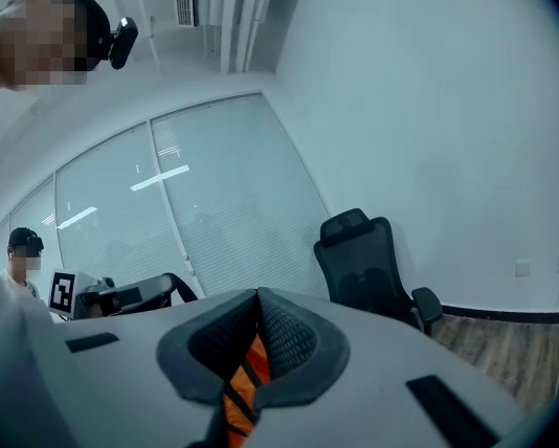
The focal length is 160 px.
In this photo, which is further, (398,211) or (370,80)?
(398,211)

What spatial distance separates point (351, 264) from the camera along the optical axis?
975 mm

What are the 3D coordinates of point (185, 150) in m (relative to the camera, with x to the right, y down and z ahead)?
(-0.706, -0.556, 0.994)

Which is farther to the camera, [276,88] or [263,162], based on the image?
[276,88]

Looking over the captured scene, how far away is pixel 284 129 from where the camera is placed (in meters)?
1.278

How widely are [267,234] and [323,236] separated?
38.7 cm

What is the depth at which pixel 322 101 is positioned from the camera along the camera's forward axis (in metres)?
1.073

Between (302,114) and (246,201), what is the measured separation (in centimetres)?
106.0

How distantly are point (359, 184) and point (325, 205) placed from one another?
12.47 inches

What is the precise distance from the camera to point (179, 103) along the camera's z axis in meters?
1.008

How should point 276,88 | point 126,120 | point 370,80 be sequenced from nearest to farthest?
point 370,80 < point 126,120 < point 276,88

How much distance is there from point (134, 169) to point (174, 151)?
13.50 inches

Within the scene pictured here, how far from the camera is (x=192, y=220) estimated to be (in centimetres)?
95.4

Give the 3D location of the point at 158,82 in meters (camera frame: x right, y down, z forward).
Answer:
(-1.200, -1.435, 0.952)

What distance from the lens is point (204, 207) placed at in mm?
991

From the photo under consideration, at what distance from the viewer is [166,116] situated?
3.182 ft

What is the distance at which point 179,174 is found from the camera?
0.961 m
